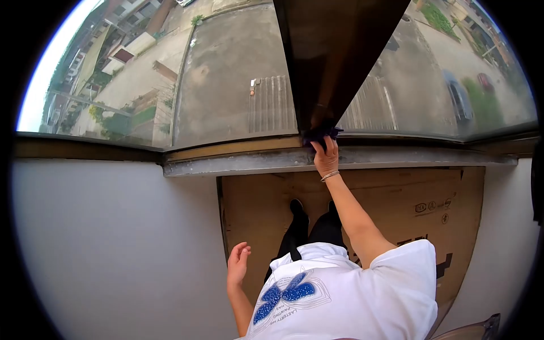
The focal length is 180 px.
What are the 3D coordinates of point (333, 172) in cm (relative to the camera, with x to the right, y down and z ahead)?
(16.5, -2.4, 51.2)

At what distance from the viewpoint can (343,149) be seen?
664 mm

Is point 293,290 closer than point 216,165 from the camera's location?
Yes

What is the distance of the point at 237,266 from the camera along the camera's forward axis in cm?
43.3

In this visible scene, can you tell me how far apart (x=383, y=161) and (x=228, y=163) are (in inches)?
26.41

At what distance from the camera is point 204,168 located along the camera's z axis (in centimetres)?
74.4

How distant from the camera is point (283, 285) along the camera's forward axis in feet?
1.17

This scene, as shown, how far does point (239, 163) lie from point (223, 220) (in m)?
0.89

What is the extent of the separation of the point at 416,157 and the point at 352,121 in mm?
4128

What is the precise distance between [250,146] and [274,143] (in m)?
0.10

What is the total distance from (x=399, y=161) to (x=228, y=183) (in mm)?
1254

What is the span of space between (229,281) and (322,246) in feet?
1.00

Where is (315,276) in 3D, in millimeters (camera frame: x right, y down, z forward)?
(71, 184, 297)

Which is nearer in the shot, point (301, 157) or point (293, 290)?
point (293, 290)

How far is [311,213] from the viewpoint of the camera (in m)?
1.38

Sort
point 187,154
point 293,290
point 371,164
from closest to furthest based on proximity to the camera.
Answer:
point 293,290, point 371,164, point 187,154

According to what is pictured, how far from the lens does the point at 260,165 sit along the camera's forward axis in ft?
2.34

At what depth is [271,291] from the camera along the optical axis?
0.34 meters

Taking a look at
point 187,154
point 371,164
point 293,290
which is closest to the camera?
point 293,290

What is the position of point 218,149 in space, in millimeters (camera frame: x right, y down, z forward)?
(-264, -135, 718)

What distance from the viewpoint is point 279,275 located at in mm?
416

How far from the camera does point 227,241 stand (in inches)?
56.59
